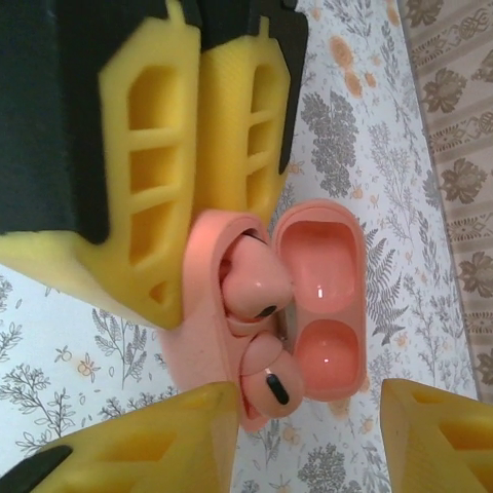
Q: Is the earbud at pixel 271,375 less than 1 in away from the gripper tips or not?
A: Yep
